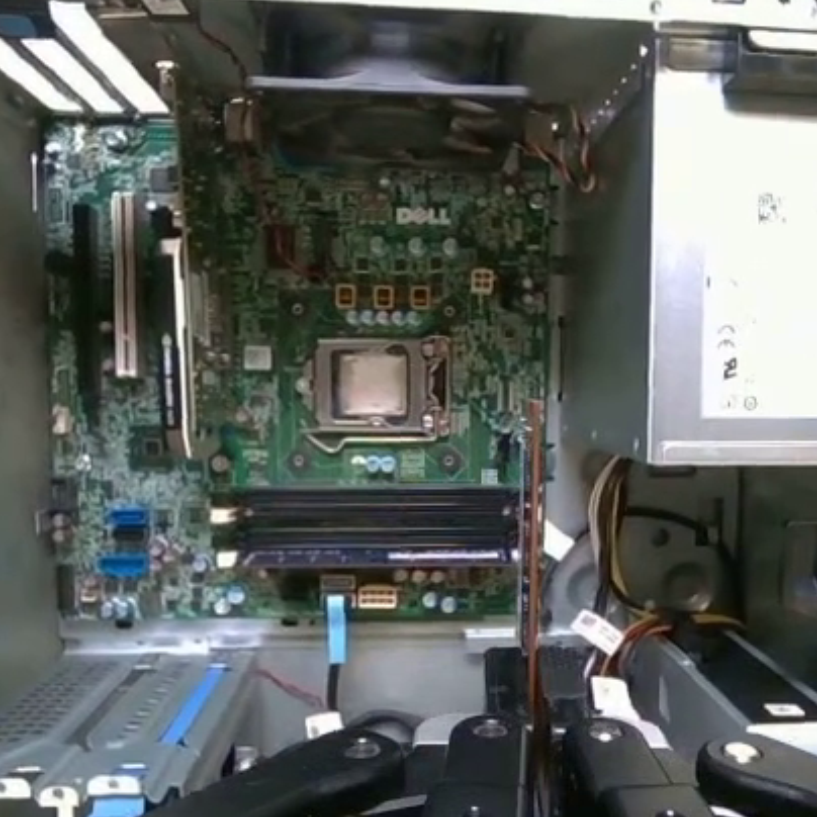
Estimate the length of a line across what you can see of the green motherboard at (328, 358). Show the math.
True span ≈ 24.5 cm
Endpoints: (52, 357), (549, 360)
Apparent span = √((549 − 52)² + (360 − 357)²) = 497 px
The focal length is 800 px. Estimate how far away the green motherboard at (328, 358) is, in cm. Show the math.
Depth = focal length × true span / apparent span = 800 × 24.5 / 497 = 39.4 cm
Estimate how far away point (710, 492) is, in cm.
42.9
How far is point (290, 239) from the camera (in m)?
0.391
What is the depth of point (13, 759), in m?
0.289
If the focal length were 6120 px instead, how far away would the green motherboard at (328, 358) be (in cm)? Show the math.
Depth = focal length × true span / apparent span = 6120 × 24.5 / 497 = 301.7 cm
